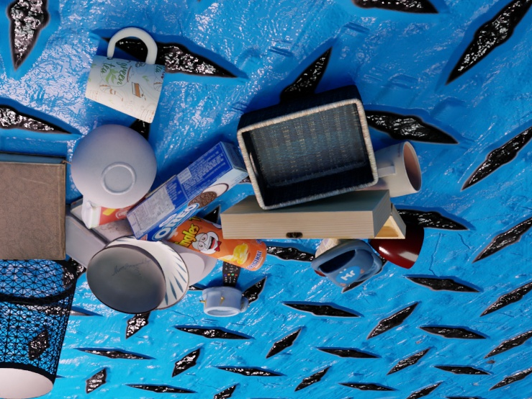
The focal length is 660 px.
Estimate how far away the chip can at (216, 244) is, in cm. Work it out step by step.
Opposite edges: (177, 227), (265, 259)
Actual span across the line of sight ≈ 17.9 cm
Span in the image = √((265 − 177)² + (259 − 227)²) = 94 px
Distance = focal length × actual span ÷ span in the image = 660 × 17.9 ÷ 94 = 125.7 cm
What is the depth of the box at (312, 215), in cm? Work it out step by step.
Opposite edges: (220, 220), (398, 213)
Actual span across the line of sight ≈ 30.1 cm
Span in the image = √((398 − 220)² + (220 − 213)²) = 178 px
Distance = focal length × actual span ÷ span in the image = 660 × 30.1 ÷ 178 = 111.6 cm
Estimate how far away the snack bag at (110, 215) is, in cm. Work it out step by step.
Opposite edges: (82, 198), (137, 202)
Actual span across the line of sight ≈ 9.5 cm
Span in the image = √((137 − 82)² + (202 − 198)²) = 55 px
Distance = focal length × actual span ÷ span in the image = 660 × 9.5 ÷ 55 = 114.0 cm
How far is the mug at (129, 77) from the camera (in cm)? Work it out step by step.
Opposite edges: (140, 28), (117, 110)
Actual span across the line of sight ≈ 11.7 cm
Span in the image = √((140 − 117)² + (110 − 28)²) = 85 px
Distance = focal length × actual span ÷ span in the image = 660 × 11.7 ÷ 85 = 90.8 cm
